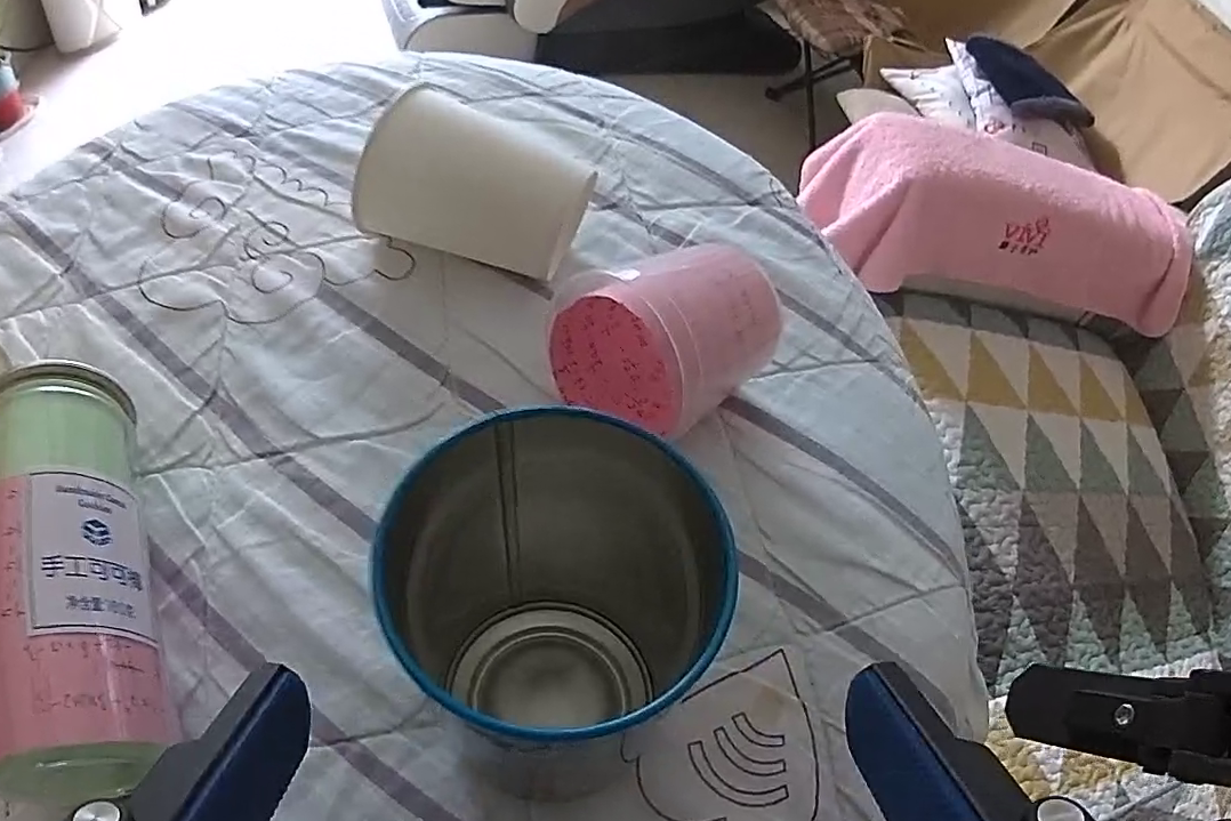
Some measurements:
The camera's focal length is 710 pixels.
The physical width of the pink cup at x=648, y=341 comes out to 0.058m.
The longest visible dimension of the pink cup at x=648, y=341 is 0.087m.
Out of the green-and-pink can at x=71, y=702 and the white cup at x=451, y=177, the one further from the camera is the white cup.
